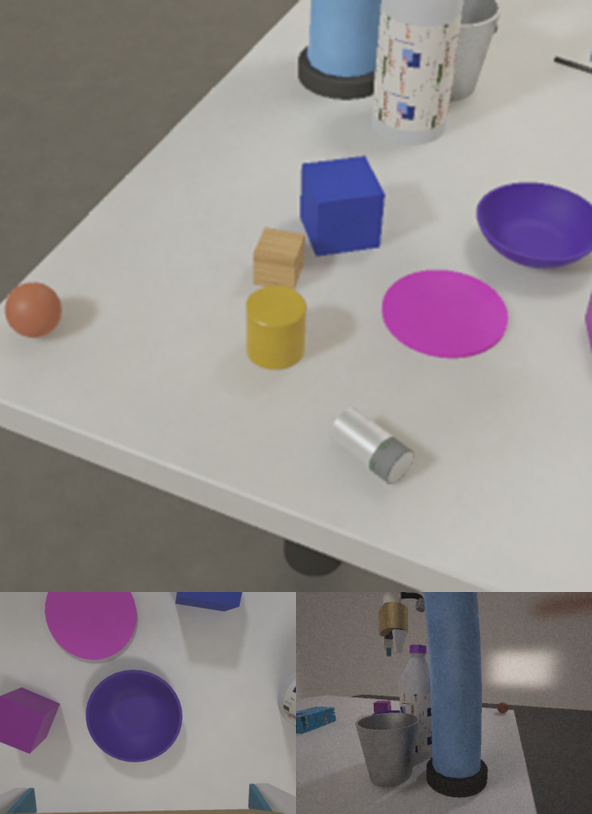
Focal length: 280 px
Measured along the approach axis, the fingertips are short of the cube located at column 22, row 719 by 5.6 inches.
The lateral move that lines the hand up with the cube located at column 22, row 719 is 4.9 inches left.
